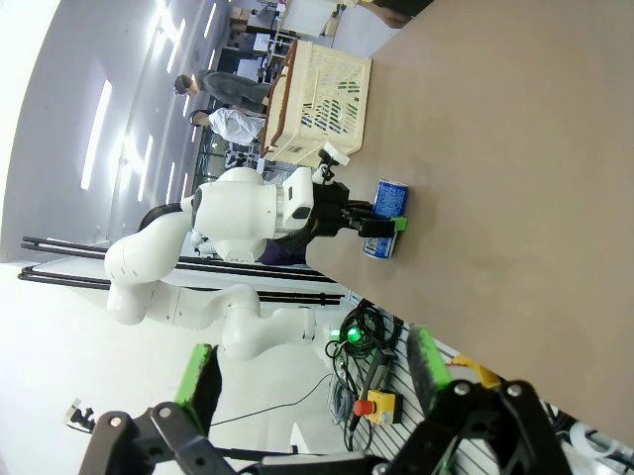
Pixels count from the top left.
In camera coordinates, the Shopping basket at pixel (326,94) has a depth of 0.79 m.
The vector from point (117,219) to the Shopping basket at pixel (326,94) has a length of 3.15 m.
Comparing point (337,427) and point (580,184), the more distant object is point (337,427).
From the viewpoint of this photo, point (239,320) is 0.94 m away.
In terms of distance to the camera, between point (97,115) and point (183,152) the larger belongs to point (183,152).
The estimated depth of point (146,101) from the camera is 3.36 m.
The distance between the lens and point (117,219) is 3.21 m.
